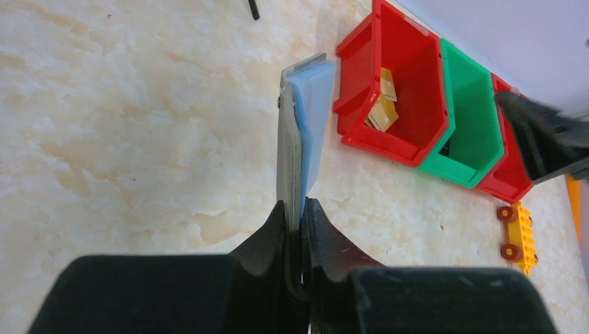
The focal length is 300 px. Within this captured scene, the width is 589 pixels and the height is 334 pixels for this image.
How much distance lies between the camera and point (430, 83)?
0.392m

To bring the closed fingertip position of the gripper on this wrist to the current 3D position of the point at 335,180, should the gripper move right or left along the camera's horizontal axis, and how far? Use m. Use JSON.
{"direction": "right", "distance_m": 0.042}

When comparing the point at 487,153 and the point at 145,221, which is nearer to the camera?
the point at 145,221

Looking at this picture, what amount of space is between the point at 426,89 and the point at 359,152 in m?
0.126

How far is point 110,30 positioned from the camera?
0.881 ft

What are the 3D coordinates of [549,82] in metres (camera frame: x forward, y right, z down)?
(0.673, 0.568, -0.192)

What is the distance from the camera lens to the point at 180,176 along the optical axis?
266 millimetres

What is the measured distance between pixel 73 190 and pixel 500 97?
0.348 metres

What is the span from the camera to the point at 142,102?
26.6 centimetres

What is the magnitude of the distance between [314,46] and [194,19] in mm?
155

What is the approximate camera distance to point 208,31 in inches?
12.58

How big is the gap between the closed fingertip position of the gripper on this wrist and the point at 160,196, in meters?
0.158

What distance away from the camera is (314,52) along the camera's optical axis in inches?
15.41

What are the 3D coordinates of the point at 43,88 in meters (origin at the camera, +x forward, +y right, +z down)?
(0.231, -0.200, -0.061)

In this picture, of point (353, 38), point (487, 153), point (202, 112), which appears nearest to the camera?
point (202, 112)

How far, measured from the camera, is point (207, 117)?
0.294 m

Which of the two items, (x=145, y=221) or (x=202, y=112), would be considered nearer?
(x=145, y=221)

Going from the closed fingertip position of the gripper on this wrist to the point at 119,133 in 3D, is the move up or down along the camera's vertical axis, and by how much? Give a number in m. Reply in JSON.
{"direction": "up", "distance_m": 0.047}

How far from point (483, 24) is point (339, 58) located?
355 millimetres

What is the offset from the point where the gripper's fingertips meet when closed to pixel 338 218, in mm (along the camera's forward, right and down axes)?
(192, 44, 39)

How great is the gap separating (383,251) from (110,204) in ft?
0.956

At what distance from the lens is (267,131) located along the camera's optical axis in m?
0.325

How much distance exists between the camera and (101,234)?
8.90 inches

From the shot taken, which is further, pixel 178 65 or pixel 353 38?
pixel 353 38

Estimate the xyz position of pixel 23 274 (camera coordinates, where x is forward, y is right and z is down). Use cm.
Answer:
(19.9, -18.5, 7.2)

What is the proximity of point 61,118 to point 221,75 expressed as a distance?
14.5 cm

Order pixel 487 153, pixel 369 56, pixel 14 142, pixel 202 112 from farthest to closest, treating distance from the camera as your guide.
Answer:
pixel 487 153
pixel 369 56
pixel 202 112
pixel 14 142
